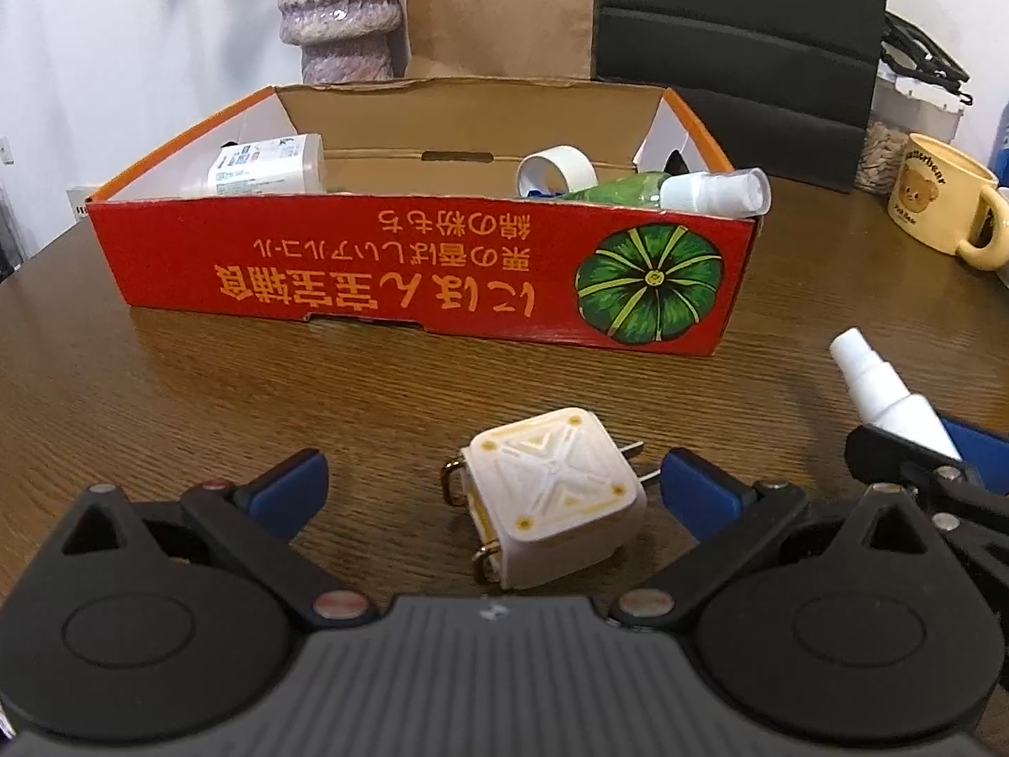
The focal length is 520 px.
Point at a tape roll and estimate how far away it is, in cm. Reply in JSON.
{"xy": [562, 167], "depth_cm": 29.1}
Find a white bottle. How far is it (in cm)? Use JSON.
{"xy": [268, 169], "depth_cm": 25.8}
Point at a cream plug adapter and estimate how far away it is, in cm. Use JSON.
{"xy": [554, 512], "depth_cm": 12.9}
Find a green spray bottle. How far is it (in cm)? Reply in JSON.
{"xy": [680, 190], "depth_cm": 18.8}
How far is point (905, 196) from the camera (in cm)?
33.4
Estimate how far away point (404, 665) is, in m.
0.048
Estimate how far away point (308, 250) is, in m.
0.212
